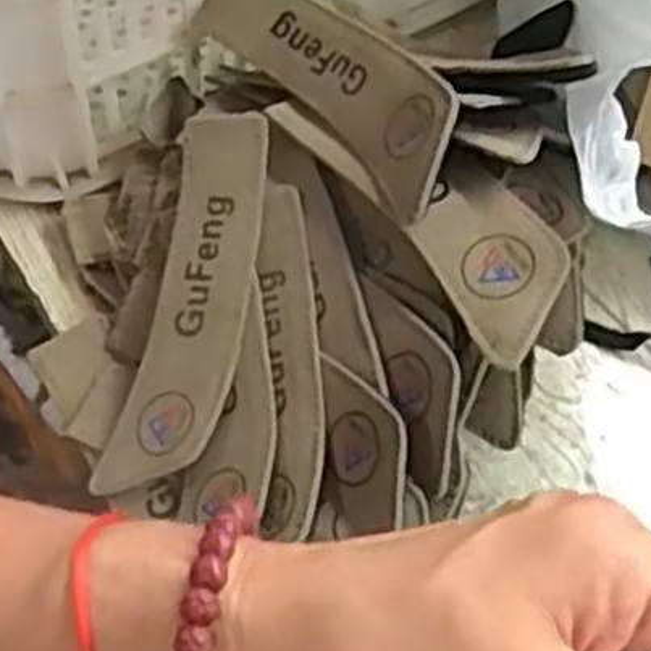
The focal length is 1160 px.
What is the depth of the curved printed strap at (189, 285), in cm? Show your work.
Edge pixels: (243, 113), (138, 495)
True span ≈ 15.4 cm
Apparent span = sqrt((243 - 138)^2 + (495 - 113)^2) = 396 px
Distance = focal length * true span / apparent span = 1160 * 15.4 / 396 = 45.1 cm
